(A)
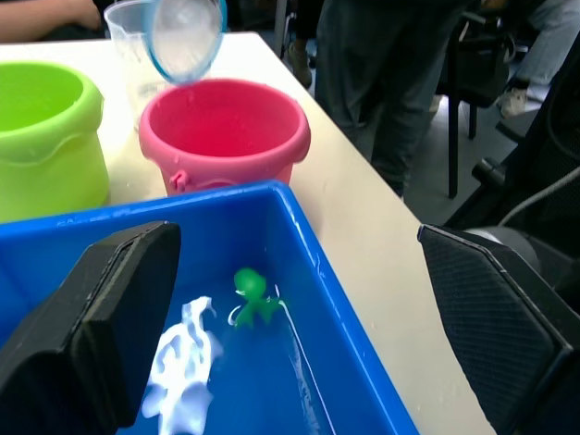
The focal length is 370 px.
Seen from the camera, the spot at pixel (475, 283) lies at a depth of 2.8 inches.
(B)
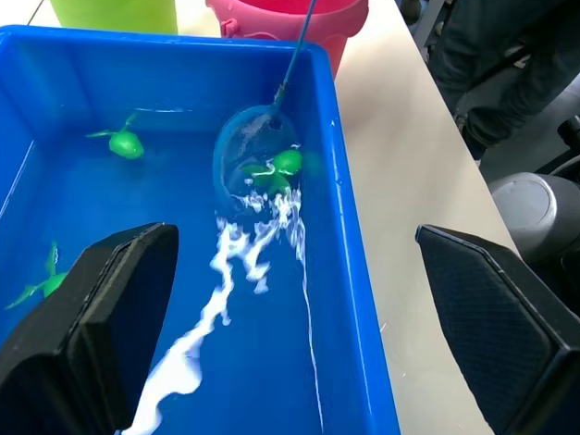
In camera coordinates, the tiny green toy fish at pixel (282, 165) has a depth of 8.0 inches.
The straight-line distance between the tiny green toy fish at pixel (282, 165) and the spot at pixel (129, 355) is 6.0 inches.
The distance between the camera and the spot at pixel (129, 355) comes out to 2.5 inches.
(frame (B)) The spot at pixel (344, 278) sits 5.2 inches from the camera.
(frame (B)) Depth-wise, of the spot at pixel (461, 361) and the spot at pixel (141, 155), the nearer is the spot at pixel (461, 361).
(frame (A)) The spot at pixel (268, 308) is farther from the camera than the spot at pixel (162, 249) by 5.0 inches.
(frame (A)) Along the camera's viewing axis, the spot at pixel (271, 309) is 8.0 inches out.
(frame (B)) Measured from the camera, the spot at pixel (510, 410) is 2.4 inches away.
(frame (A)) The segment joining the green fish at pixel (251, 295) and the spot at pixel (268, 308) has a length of 0.5 inches.
